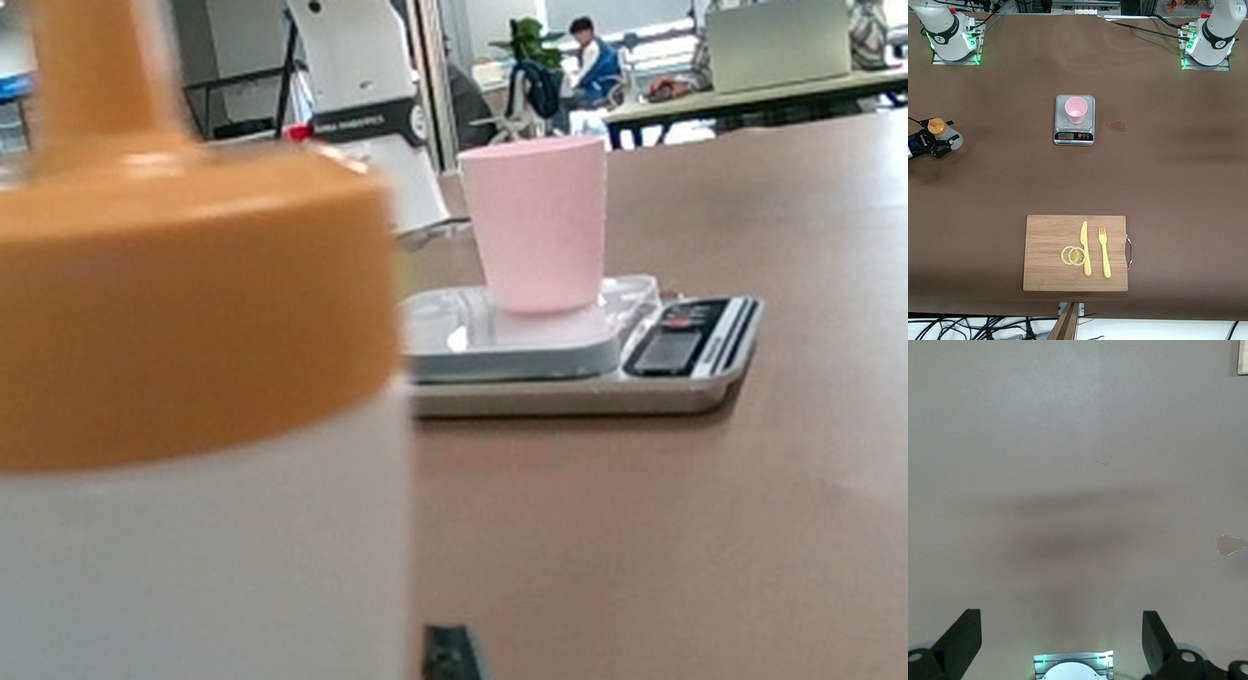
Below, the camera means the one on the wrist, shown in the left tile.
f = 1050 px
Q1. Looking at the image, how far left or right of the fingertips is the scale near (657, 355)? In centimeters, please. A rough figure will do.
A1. My estimate is 17 centimeters to the right.

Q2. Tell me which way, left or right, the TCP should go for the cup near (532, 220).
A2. Right for the cup near (532, 220).

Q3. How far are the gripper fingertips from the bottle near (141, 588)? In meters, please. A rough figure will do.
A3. Distance is 0.08 meters.

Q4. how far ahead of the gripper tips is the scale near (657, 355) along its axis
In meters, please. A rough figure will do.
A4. 0.32 meters.

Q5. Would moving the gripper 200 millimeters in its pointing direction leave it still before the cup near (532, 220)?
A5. Yes

